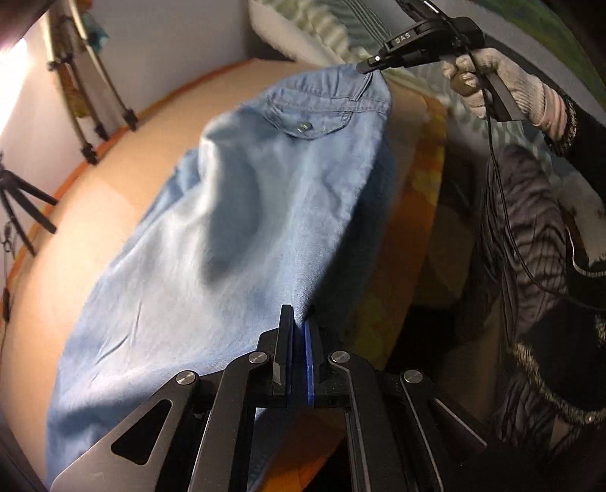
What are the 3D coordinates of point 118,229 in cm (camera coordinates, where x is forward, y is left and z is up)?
(19.5, 19.6, 2.6)

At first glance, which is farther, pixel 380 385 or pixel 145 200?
pixel 145 200

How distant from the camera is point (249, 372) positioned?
67 mm

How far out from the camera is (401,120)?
0.298 meters

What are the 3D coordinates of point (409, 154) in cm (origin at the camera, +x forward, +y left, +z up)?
(25.7, -14.5, 13.0)

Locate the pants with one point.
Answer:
(235, 227)

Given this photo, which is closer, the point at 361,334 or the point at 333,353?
the point at 333,353

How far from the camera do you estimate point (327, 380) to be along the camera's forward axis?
0.068m

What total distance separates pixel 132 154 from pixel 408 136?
423 millimetres

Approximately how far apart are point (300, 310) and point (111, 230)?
230mm

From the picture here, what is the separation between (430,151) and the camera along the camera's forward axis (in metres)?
0.266

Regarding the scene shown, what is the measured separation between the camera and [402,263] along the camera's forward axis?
0.605ft

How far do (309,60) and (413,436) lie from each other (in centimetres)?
71.9

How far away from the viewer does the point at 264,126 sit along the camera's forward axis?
227mm

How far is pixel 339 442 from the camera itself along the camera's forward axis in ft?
0.372

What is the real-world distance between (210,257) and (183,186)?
0.098m

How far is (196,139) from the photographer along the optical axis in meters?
0.274

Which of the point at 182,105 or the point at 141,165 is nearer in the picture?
the point at 141,165
